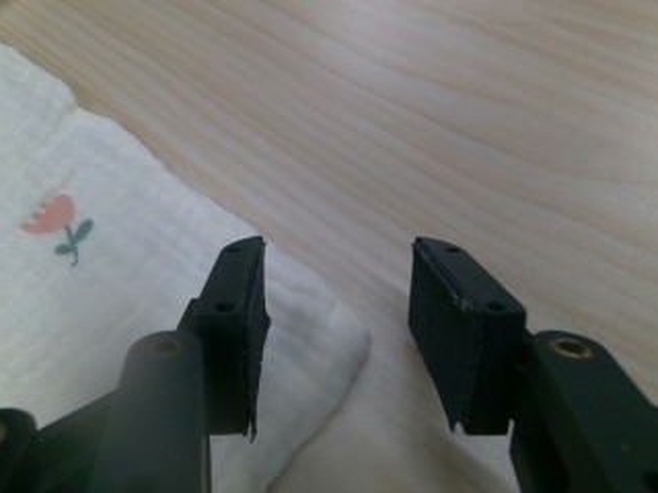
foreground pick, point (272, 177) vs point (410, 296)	point (410, 296)
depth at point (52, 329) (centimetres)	12.3
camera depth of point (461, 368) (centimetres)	7.6
